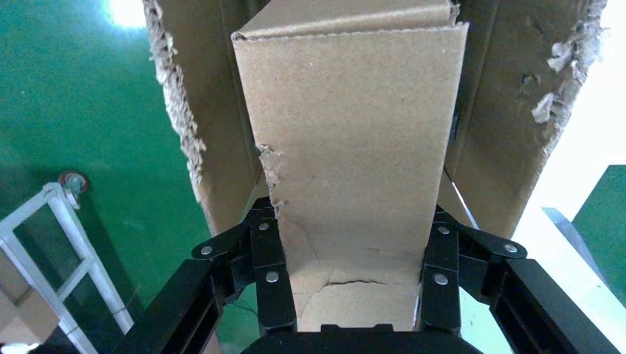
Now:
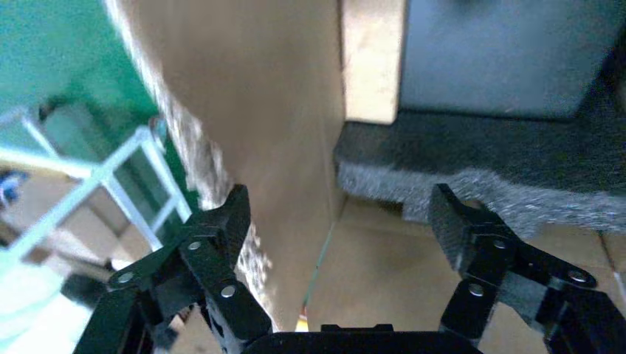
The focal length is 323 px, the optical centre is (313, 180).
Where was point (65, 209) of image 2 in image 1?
out of view
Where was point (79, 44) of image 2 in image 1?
out of view
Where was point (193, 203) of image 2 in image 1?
[111, 268]
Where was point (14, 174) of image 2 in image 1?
out of view
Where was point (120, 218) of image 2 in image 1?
[20, 285]
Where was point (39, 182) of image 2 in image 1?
out of view
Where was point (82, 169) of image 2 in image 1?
out of view
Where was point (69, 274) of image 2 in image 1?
out of view
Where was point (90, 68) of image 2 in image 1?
out of view
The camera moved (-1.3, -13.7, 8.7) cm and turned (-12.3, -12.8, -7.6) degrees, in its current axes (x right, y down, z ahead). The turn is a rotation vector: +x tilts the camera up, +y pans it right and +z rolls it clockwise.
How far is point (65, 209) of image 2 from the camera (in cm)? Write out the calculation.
Same point in image 1: out of view, so can't triangulate
Depth ≈ 81.8 cm
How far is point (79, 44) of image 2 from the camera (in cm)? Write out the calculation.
Same point in image 1: out of view, so can't triangulate
Depth ≈ 93.6 cm
